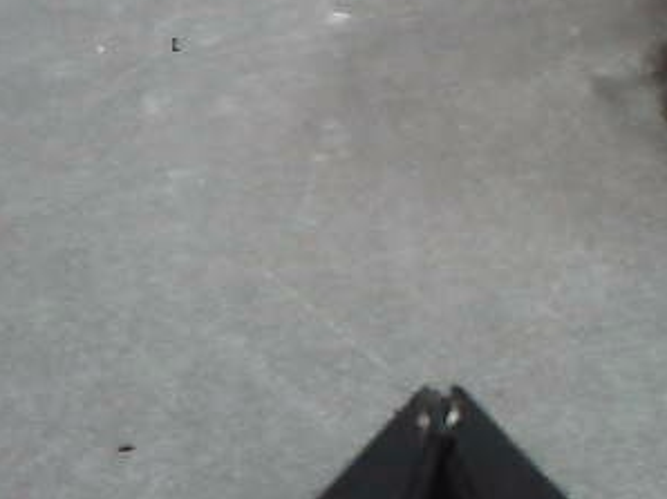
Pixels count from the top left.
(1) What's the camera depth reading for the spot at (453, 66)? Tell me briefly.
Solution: The distance from the camera to the spot at (453, 66) is 43.1 cm.
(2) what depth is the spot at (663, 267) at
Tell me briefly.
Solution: From the lens, the spot at (663, 267) is about 31.3 cm away.
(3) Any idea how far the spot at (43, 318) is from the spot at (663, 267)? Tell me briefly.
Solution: The spot at (663, 267) lies at a distance from the spot at (43, 318) of about 19.4 cm.
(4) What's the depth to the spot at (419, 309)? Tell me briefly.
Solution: The range from the camera to the spot at (419, 309) is 30.9 cm.
